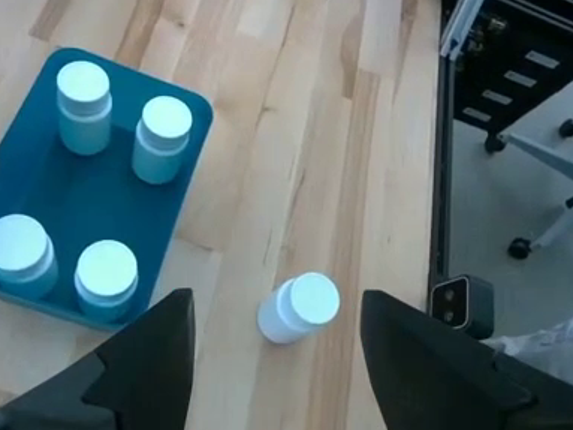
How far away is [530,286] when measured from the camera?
170.2 cm

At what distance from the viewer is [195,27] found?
477 mm

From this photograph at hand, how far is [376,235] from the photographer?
1.494ft

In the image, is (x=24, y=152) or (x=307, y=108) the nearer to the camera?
(x=24, y=152)

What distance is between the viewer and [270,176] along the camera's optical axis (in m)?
0.439

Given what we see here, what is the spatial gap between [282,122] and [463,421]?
0.418 m

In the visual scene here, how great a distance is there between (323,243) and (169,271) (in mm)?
139

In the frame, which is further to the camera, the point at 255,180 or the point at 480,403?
the point at 255,180

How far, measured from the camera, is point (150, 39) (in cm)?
45.1

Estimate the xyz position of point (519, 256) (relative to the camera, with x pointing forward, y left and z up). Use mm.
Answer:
(1729, -787, -144)

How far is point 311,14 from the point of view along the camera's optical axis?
54.4 cm

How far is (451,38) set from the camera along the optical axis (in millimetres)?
588

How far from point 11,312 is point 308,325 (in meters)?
0.205

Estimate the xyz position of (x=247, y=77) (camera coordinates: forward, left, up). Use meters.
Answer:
(0.476, 0.039, 0.134)

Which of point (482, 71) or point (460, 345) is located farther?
point (482, 71)

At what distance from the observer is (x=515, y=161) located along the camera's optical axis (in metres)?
1.940

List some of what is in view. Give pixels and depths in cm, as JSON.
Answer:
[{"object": "loose bottle", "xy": [296, 307], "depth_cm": 32.2}]

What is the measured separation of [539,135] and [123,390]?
2.209 m
